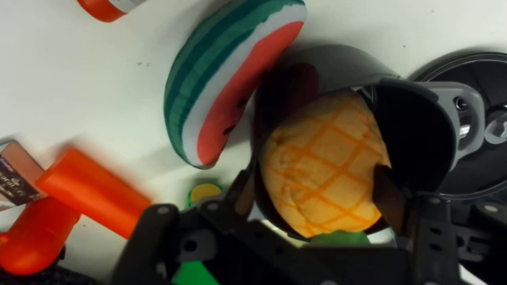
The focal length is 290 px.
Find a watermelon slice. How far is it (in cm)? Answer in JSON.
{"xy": [238, 42], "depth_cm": 15.4}
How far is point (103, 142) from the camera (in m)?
0.236
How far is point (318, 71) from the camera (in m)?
0.165
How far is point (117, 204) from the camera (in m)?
0.239
